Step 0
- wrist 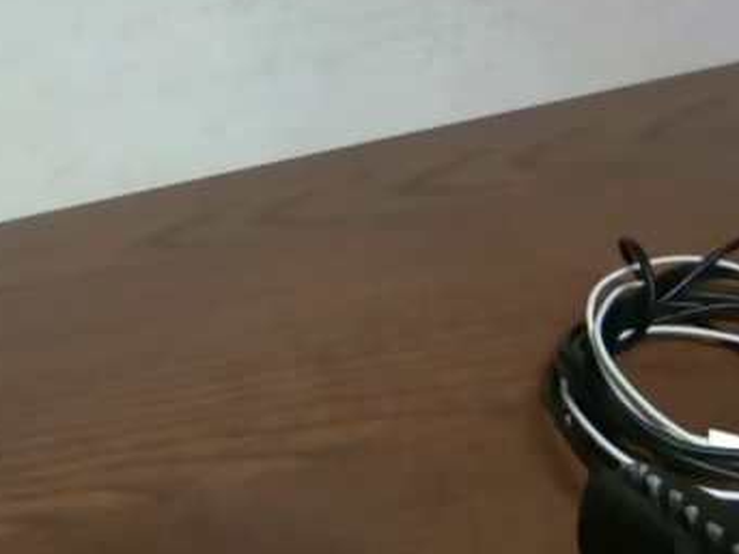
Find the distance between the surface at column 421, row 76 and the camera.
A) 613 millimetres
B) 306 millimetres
A
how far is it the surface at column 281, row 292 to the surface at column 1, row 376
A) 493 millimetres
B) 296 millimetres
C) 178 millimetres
C
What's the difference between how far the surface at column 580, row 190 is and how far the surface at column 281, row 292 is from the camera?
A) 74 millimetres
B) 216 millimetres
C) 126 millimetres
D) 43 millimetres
A
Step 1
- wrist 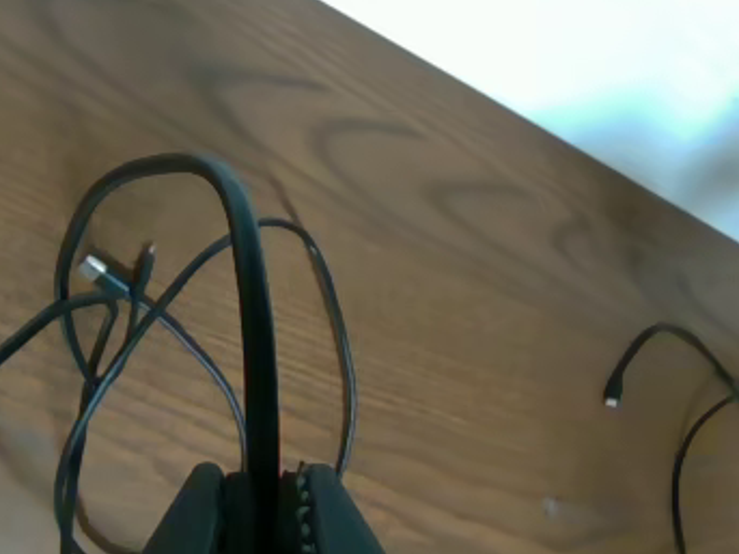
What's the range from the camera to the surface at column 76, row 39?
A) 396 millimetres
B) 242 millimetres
A
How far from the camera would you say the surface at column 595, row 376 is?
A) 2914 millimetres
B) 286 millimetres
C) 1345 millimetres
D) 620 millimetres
D
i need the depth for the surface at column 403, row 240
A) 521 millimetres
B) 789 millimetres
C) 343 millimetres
A
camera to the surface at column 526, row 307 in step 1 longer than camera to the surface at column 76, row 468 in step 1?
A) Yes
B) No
A
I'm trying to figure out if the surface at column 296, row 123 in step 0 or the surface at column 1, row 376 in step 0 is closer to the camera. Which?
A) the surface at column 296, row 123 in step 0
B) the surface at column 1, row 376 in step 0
B
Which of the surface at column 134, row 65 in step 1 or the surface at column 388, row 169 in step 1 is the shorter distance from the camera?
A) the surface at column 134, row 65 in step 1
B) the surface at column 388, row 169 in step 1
A
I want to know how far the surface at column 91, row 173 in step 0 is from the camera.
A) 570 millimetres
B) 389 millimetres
A
